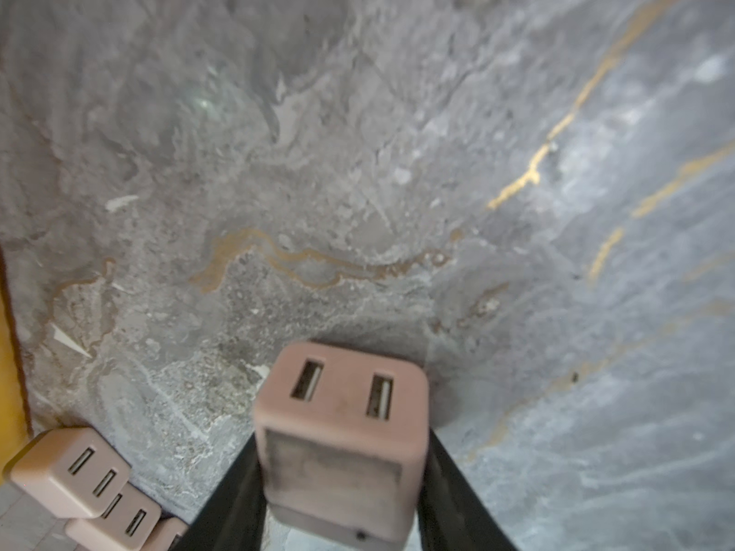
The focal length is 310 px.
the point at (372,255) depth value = 7.6 cm
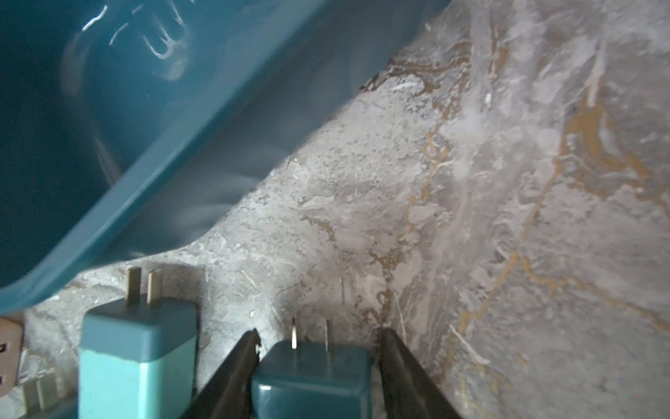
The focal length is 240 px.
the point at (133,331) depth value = 9.7 cm
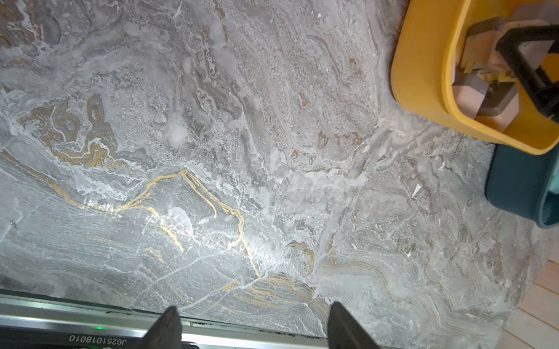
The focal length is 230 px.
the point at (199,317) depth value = 21.9 cm
